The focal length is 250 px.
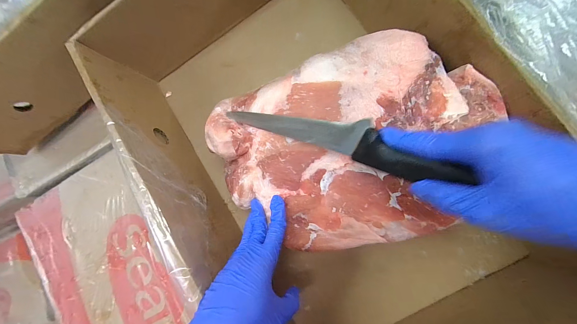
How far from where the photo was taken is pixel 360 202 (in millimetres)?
280

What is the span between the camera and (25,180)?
0.520m

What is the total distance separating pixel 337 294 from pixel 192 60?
19.34 inches

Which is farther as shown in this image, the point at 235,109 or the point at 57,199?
the point at 57,199

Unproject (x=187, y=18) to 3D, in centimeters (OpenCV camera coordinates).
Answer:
(-16.9, -23.9, 40.9)

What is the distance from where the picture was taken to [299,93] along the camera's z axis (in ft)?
0.977

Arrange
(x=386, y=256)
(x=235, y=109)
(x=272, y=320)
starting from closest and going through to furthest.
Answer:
(x=272, y=320) < (x=235, y=109) < (x=386, y=256)

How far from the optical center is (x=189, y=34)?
1.412 ft

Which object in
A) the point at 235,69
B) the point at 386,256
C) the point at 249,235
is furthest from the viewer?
the point at 235,69

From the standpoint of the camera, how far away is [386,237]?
0.931 feet

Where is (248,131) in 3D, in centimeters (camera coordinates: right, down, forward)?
(-5.3, -4.0, 32.8)

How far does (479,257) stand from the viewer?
14.05 inches

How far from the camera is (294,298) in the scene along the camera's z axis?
0.912 ft

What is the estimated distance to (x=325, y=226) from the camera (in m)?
0.296

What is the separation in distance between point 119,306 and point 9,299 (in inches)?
31.75

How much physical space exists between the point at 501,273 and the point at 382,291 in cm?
16.3

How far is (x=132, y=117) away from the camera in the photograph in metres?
0.332

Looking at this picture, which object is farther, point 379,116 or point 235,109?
point 235,109

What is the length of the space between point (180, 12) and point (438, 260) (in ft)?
1.820

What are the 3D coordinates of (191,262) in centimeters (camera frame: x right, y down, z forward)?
(-11.1, 11.5, 28.0)

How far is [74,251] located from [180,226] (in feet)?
1.261

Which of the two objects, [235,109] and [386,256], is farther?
[386,256]

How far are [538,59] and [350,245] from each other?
10.20 inches
